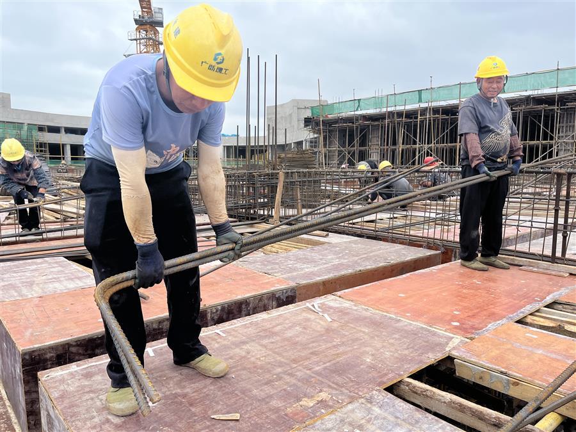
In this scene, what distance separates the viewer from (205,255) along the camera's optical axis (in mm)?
2010

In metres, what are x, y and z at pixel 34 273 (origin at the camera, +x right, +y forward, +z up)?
(-2.75, 4.59, -0.63)

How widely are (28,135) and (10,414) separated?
33.6m

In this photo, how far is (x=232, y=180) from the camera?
9.33 metres

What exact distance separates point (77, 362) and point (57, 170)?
28090 mm

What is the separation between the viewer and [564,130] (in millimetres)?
20203

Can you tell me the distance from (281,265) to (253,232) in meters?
2.77

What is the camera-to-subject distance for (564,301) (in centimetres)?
356

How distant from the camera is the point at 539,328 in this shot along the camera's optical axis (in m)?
3.23

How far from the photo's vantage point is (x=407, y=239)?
6289mm

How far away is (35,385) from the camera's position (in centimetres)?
277

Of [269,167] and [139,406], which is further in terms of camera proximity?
[269,167]

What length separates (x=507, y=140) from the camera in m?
4.44

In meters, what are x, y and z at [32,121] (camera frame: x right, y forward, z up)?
(-27.73, 45.94, 10.23)

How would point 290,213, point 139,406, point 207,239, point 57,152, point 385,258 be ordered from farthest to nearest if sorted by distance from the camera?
1. point 57,152
2. point 290,213
3. point 207,239
4. point 385,258
5. point 139,406

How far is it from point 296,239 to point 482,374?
15.8 feet

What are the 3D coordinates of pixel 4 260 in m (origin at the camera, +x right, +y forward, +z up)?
(-3.37, 5.02, -0.53)

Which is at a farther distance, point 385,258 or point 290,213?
point 290,213

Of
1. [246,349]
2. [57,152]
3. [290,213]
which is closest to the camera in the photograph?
[246,349]

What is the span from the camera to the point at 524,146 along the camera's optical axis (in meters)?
21.8

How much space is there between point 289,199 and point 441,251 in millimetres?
3890

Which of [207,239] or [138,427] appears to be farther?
[207,239]

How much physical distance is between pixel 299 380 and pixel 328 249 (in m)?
3.49
